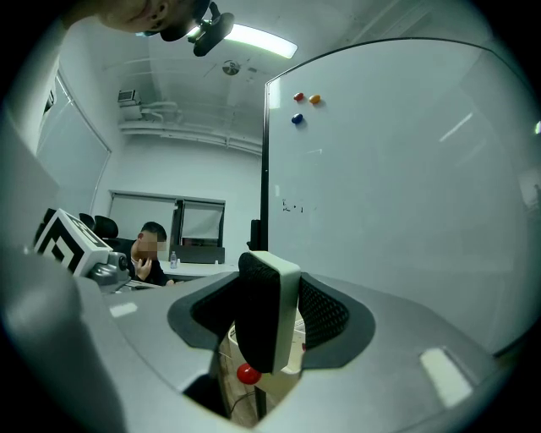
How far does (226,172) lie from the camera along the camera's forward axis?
84.54 inches

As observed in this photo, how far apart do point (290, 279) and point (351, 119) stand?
0.286m

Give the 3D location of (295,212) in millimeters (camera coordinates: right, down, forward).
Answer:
(44, 2, 229)

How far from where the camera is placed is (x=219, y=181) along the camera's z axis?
2.083m

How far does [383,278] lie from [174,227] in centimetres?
246.3

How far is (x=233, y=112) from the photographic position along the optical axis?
2.016 m

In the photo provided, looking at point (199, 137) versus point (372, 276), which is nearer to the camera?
point (372, 276)

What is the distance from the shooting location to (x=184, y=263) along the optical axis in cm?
151.4

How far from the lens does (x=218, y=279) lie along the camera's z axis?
0.077 meters

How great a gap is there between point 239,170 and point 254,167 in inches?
12.29

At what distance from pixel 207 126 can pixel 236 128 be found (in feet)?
2.125

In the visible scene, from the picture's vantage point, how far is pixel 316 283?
72 millimetres

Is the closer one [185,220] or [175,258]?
[175,258]

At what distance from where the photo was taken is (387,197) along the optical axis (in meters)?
0.145

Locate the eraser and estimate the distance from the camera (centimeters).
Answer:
(270, 312), 7.6 centimeters

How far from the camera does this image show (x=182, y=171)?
1.847 metres

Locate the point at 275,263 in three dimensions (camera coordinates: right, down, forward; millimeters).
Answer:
(3, 37, 86)

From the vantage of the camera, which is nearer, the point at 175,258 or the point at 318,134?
the point at 318,134
